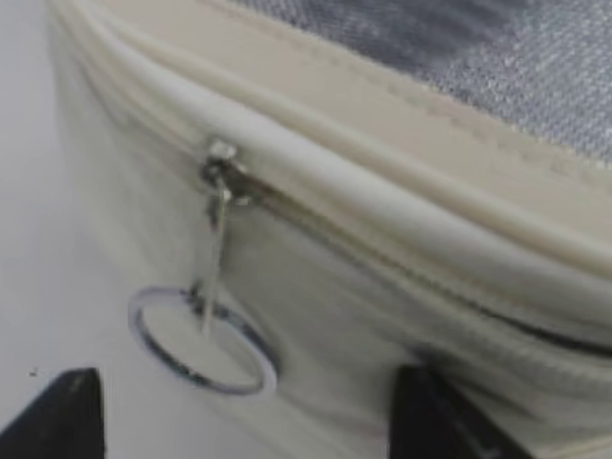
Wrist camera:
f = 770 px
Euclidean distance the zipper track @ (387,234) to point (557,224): 20 mm
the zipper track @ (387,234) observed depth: 101 mm
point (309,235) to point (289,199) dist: 6 mm
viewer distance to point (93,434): 109 mm
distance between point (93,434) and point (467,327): 54 mm
